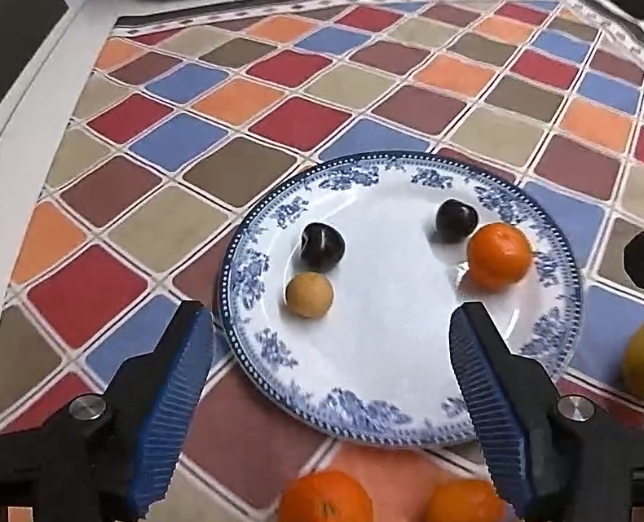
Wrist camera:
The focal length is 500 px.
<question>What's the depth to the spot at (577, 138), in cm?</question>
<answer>38.9</answer>
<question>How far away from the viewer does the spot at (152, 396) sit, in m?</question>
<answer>0.090</answer>
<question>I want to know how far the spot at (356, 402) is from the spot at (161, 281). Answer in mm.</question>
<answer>150</answer>
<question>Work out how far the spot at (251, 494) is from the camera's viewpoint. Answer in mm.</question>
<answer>225</answer>
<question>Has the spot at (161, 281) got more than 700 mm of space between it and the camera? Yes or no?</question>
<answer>no</answer>
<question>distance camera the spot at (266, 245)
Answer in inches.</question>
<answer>12.5</answer>
